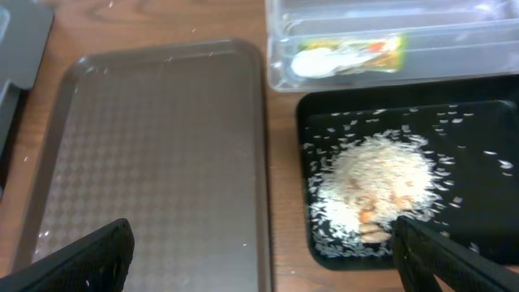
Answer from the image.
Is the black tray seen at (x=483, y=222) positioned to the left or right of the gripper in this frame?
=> right
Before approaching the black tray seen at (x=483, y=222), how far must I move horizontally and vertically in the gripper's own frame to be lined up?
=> right: 0.234 meters and down: 0.115 meters
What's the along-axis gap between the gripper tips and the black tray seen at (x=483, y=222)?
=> 0.142 meters
